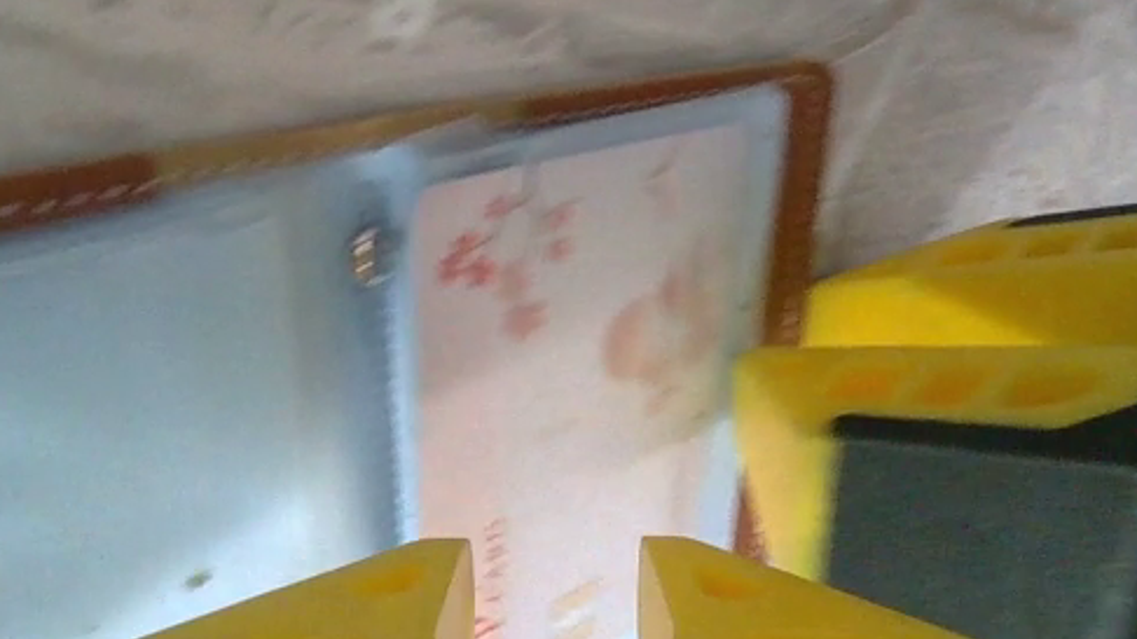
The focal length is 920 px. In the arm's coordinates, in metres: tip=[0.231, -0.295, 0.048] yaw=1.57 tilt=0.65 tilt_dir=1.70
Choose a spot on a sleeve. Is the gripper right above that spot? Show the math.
Sleeve: at (581, 312)
Going straight down, the gripper lands at: (413, 454)
Offset right in the picture ≈ 0.025 m
Offset up in the picture ≈ 0.013 m
Picture right, in the arm's axes = (cos(yaw), sin(yaw)) = (cos(1.57), sin(1.57)) = (0.001, 1.000)
Picture up, in the arm's axes = (-sin(yaw), cos(yaw)) = (-1.000, 0.001)
Move = offset right × picture right + offset up × picture up = 0.025 × (0.001, 1.000) + 0.013 × (-1.000, 0.001) = (-0.013, 0.025) m
New position = tip + move = (0.231, -0.295) + (-0.013, 0.025) = (0.218, -0.270) m
Distance to move = √((-0.013)² + 0.025²) = 0.028 m
Lined up (within 0.02 m)? 0.028 ≥ 0.02, so no
